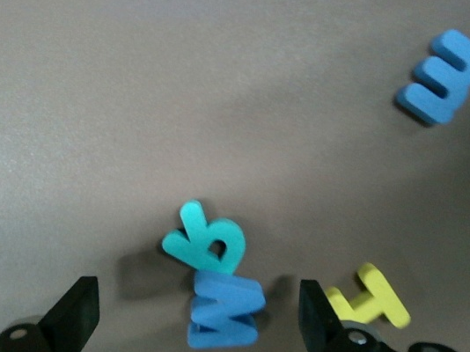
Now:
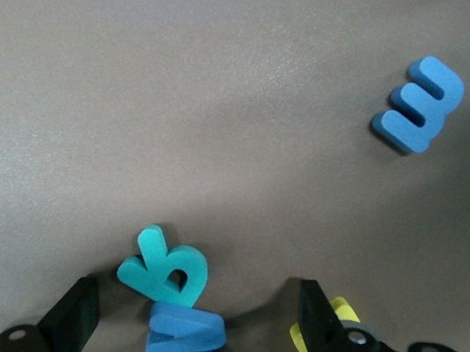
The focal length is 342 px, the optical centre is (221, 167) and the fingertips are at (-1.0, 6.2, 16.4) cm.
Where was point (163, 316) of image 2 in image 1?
[206, 283]
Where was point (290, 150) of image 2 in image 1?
[318, 126]
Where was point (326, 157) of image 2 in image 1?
[352, 132]
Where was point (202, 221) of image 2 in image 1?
[238, 195]
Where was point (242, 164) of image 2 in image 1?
[273, 140]
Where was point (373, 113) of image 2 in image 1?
[397, 87]
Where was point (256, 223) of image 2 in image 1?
[288, 196]
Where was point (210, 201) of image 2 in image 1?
[244, 177]
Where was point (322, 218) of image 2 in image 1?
[350, 189]
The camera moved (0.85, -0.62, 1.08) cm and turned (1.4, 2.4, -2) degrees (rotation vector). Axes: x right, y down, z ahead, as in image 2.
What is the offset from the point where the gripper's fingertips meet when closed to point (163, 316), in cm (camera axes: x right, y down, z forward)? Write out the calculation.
Same point in image 1: (206, 283)
Lens distortion: small
With the camera's turn undone = (206, 283) rotated by (-1.4, -2.4, 2) degrees = (187, 292)
Parallax in x = 187 - 163 = 24 px
Pixels from centre = 187 - 221 = -34 px
Depth = (focal length × move right - pixels from centre × move ahead) / parallax = (342 × 0.85 - (-34) × 1.08) / 24 = (290.7 - (-36.72)) / 24 = 327.42 / 24 = 13.6 cm
Right of the camera = (x - centre x) × depth / focal length = (163 - 221) × 13.6 / 342 = -2.3 cm
Down from the camera = (y - centre y) × depth / focal length = (316 - 167) × 13.6 / 342 = 5.9 cm
From the fingertips = (right, down, depth) - fingertips = (-2.3, 5.9, 13.6) - (-1.0, 6.2, 16.4) = (-1.3, -0.3, -2.8) cm
Is that point where the fingertips would close? maybe
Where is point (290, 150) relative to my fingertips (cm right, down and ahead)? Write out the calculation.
Same point in image 1: (318, 126)
Lens distortion: small
With the camera's turn undone = (318, 126) rotated by (-1.4, -2.4, 2) degrees = (304, 138)
Parallax in x = 304 - 290 = 14 px
Pixels from centre = 304 - 221 = 83 px
Depth = (focal length × move right - pixels from centre × move ahead) / parallax = (342 × 0.85 - 83 × 1.08) / 14 = (290.7 - 89.64) / 14 = 201.06 / 14 = 14.4 cm
Right of the camera = (x - centre x) × depth / focal length = (290 - 221) × 14.4 / 342 = 2.9 cm
Down from the camera = (y - centre y) × depth / focal length = (150 - 167) × 14.4 / 342 = -0.7 cm
From the fingertips = (right, down, depth) - fingertips = (2.9, -0.7, 14.4) - (-1.0, 6.2, 16.4) = (3.9, -6.9, -2.0) cm
Is that point where the fingertips would close? no
